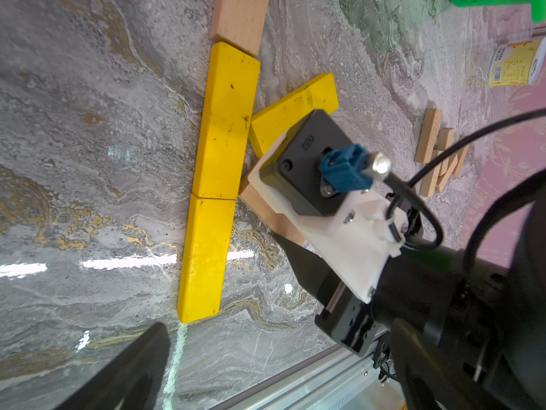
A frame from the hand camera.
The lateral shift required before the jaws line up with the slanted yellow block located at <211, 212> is 4.8 centimeters to the left.
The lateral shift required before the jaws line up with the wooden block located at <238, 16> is 2.5 centimeters to the left.
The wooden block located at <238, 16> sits 13.8 centimeters from the camera.
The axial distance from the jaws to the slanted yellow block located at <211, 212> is 7.7 centimeters.
